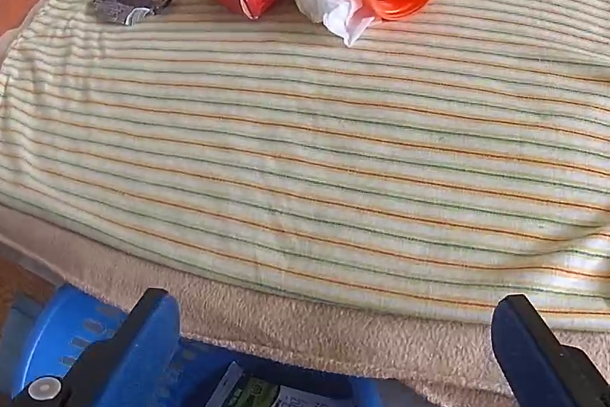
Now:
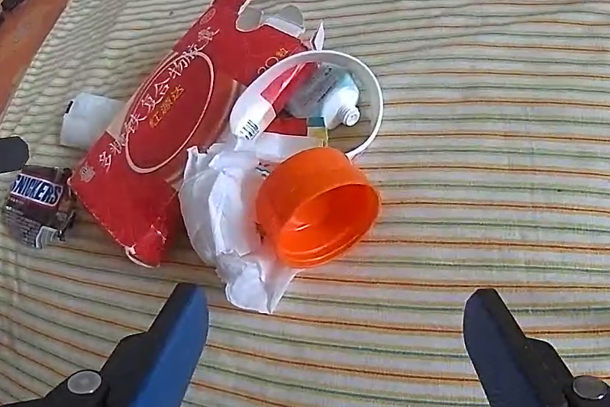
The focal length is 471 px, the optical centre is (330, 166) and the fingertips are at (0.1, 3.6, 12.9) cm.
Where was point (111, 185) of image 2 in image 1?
out of view
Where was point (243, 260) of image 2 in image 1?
out of view
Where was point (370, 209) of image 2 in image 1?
out of view
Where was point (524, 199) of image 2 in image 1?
[534, 5]
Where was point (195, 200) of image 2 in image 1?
out of view
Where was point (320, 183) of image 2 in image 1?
out of view
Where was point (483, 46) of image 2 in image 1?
out of view
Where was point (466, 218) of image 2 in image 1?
[495, 8]
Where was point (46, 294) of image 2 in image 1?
[133, 52]
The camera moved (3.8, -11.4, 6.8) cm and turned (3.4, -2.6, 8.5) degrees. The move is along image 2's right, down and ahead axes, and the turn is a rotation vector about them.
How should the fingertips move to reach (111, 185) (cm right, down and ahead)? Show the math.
Same point in image 1: out of view, so can't triangulate
Estimated depth ~ 21.9 cm
Right of the camera ~ -11.0 cm
Down from the camera ~ 1.0 cm
Offset = (right, down, depth) - fingertips = (-11.0, 1.0, 21.9) - (0.1, 3.6, 12.9) = (-11.1, -2.6, 9.0) cm
Between the fingers? no
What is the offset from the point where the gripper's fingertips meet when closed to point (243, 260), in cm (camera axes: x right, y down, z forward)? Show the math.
Same point in image 1: out of view, so can't triangulate
Estimated depth ~ 18.1 cm
Right of the camera ~ -3.5 cm
Down from the camera ~ 3.7 cm
Offset = (right, down, depth) - fingertips = (-3.5, 3.7, 18.1) - (0.1, 3.6, 12.9) = (-3.6, 0.1, 5.2) cm
Between the fingers? no
